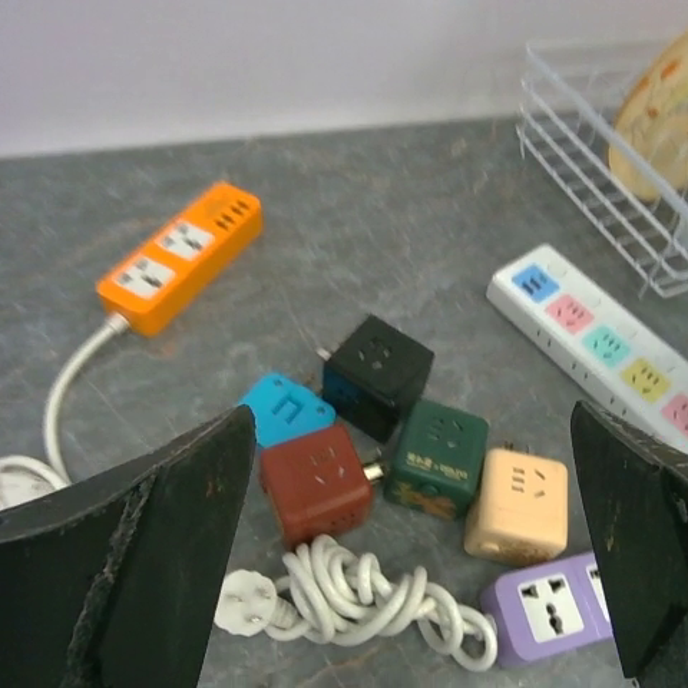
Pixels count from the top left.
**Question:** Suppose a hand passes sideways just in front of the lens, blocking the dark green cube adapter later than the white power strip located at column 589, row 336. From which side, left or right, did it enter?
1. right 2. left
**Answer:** 1

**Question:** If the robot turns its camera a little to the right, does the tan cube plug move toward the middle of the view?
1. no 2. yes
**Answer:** 2

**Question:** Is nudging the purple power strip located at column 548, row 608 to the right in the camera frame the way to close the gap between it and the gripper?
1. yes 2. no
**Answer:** 2

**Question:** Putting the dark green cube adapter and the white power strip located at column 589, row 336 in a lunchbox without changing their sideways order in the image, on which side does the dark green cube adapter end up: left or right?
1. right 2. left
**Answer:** 2

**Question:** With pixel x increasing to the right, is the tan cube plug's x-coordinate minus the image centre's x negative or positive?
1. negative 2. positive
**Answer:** 2

